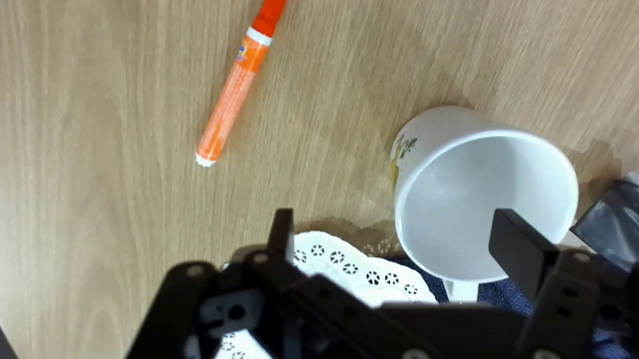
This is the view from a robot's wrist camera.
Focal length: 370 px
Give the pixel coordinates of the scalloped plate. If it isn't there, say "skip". column 369, row 284
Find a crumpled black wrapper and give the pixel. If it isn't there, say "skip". column 611, row 222
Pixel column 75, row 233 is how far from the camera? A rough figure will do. about 30 centimeters
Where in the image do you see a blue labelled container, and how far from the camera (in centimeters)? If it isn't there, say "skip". skip
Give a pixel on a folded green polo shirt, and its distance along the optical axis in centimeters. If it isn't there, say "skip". skip
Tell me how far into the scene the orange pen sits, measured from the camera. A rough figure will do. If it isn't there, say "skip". about 24 centimeters
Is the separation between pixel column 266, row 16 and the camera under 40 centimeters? yes
